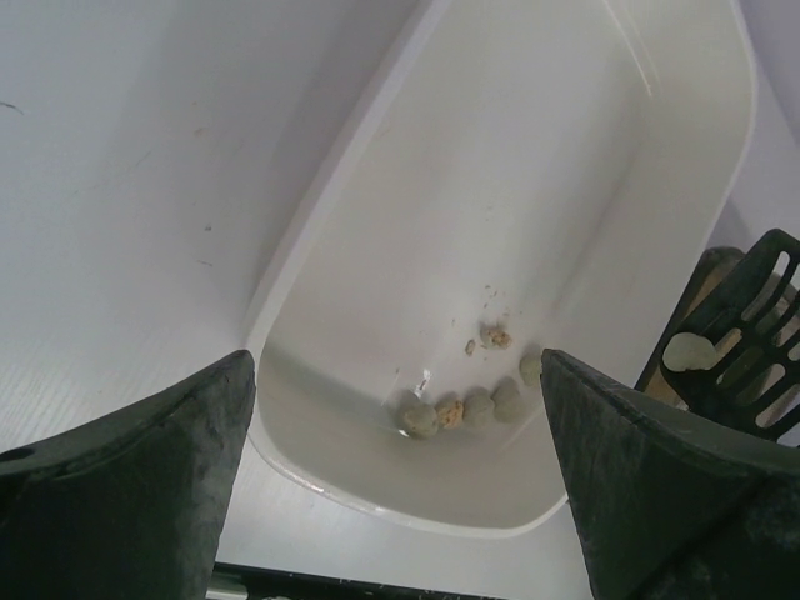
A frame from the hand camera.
how much distance between gripper fingers and the cream-white plastic tub at (x=314, y=238)
Use inches. Return JSON. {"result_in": 4.5}
